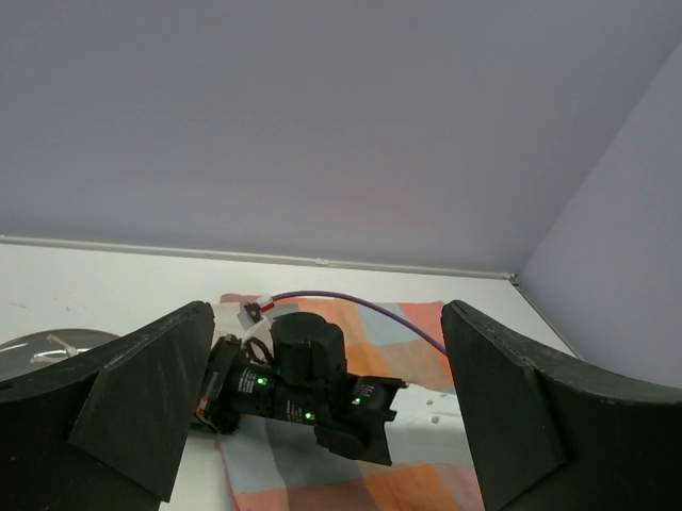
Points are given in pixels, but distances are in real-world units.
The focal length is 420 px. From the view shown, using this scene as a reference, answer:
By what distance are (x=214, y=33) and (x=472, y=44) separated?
0.395 m

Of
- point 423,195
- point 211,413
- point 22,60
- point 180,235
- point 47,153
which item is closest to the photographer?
point 211,413

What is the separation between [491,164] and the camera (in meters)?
0.828

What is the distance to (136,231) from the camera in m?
0.705

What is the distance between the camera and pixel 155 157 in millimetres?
635

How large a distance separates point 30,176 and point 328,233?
1.599 ft

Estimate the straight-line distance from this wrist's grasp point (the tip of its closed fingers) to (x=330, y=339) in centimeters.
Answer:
26.7

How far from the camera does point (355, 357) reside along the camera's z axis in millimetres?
645

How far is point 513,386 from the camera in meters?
0.090

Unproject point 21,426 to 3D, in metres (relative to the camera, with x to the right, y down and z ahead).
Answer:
(-0.049, 0.025, 0.062)

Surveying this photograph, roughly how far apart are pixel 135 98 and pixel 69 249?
26.5 cm

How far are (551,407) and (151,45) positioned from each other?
2.066 feet

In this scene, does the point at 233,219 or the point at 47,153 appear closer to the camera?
the point at 47,153

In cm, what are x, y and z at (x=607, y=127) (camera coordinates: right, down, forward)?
(54.3, -27.7, 84.8)

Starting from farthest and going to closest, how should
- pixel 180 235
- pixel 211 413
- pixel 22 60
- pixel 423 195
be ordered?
pixel 423 195, pixel 180 235, pixel 22 60, pixel 211 413

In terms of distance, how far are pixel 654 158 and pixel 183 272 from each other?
2.961 ft

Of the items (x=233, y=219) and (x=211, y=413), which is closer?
(x=211, y=413)

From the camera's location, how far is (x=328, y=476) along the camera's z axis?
1.583 feet

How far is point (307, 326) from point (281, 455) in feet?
0.582

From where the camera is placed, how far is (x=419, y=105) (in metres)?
0.702

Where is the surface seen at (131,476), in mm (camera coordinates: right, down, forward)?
(-48, 49, 93)

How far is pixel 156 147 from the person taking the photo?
24.65 inches

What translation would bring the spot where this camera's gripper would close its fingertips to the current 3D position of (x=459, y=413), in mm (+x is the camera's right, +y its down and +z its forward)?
(111, 123, 229)

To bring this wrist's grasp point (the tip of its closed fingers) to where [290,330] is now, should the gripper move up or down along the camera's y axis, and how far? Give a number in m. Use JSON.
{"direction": "down", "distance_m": 0.053}

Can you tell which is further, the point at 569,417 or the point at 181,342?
the point at 181,342

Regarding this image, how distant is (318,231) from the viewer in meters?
0.814

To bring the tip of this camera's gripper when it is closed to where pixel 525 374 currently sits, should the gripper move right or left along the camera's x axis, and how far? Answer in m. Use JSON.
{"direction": "right", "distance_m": 0.043}
